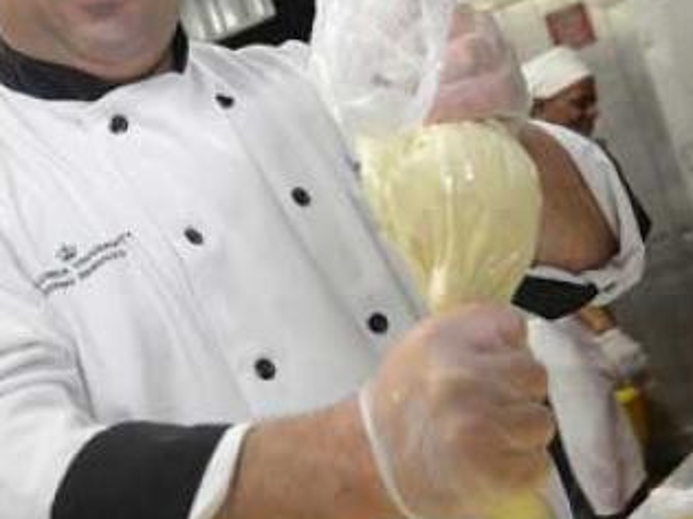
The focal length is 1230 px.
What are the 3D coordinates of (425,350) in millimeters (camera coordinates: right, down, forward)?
(50, 58, 780)

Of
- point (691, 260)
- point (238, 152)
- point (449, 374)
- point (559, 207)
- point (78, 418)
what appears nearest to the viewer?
point (449, 374)

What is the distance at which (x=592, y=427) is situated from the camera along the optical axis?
3.02 m

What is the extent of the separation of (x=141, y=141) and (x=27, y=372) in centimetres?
44

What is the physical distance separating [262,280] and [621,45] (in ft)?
15.0

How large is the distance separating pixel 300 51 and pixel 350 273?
43 centimetres

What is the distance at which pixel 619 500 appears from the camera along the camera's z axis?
3.12 m

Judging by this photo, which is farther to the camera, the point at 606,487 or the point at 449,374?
the point at 606,487

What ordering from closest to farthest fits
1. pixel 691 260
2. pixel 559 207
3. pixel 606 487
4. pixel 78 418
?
1. pixel 78 418
2. pixel 559 207
3. pixel 606 487
4. pixel 691 260

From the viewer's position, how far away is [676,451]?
5836mm

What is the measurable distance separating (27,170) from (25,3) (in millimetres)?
185

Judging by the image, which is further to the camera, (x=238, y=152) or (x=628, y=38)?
(x=628, y=38)

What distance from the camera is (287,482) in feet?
2.73

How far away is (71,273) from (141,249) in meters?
0.08

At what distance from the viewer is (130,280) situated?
1.28 m

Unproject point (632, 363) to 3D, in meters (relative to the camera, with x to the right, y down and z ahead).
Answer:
(1.15, 0.42, 4.98)

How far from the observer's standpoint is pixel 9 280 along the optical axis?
120cm

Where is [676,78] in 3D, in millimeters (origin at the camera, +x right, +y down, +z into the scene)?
(1462, -806, 5447)

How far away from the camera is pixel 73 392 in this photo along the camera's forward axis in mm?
1094

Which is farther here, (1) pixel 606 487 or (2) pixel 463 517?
(1) pixel 606 487

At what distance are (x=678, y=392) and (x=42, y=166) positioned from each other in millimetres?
4777

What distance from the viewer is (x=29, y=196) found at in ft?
4.31

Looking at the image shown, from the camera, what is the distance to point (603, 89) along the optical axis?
561cm
